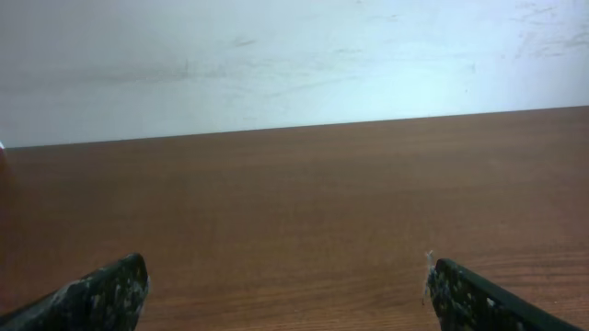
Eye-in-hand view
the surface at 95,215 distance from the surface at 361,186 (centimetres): 36.7
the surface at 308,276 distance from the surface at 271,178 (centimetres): 19.1
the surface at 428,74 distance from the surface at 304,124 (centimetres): 26.9
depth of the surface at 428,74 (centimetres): 59.6
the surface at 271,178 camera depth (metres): 0.459
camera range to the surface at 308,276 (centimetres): 29.7
